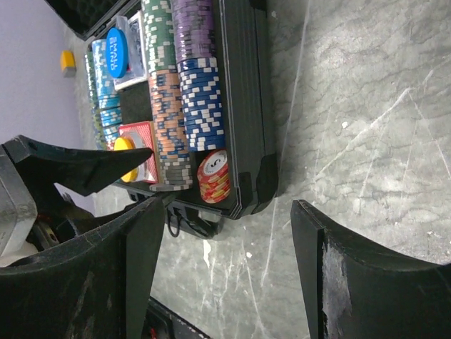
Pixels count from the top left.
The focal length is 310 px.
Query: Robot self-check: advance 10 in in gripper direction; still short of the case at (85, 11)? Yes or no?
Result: yes
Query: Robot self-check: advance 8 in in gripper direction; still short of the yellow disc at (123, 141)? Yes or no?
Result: no
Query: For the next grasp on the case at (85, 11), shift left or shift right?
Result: left
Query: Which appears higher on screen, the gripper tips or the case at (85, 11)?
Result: the case at (85, 11)
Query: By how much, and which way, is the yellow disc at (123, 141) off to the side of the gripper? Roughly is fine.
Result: left: 5 in
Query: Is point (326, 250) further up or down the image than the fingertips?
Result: down
